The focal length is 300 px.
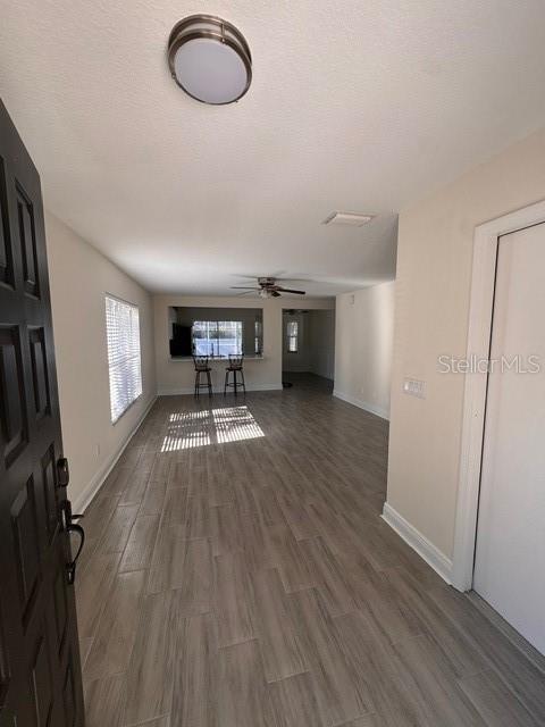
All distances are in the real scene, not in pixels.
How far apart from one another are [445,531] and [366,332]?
14.9 feet

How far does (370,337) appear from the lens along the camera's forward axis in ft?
19.5

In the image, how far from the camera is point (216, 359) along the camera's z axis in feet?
25.5

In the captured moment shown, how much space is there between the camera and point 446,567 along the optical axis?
6.28ft

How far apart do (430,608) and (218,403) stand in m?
5.42

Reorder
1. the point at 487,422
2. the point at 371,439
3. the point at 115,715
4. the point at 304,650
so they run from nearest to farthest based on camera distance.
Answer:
the point at 115,715 → the point at 304,650 → the point at 487,422 → the point at 371,439

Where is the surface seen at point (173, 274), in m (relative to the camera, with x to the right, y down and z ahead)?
(-1.50, -1.35, 4.56)

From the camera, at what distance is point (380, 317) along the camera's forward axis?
557cm

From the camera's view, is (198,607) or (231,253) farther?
(231,253)

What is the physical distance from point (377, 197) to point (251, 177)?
86 centimetres

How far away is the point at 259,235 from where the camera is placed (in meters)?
2.77

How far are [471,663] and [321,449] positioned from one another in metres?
2.69

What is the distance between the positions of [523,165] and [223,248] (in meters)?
2.44

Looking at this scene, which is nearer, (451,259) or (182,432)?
(451,259)

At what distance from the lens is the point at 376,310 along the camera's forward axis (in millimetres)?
5715

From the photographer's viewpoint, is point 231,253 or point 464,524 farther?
point 231,253

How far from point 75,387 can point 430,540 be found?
2.99 metres

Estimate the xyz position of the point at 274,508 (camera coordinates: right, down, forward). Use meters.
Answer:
(0.02, 1.30, 2.70)

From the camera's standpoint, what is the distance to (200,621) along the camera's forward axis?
5.32 feet

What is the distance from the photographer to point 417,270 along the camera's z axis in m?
2.14

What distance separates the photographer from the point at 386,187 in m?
1.87

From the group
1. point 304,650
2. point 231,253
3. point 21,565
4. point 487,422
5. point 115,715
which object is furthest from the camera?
point 231,253

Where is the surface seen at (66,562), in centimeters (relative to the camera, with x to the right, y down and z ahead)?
(-75, 72, 109)
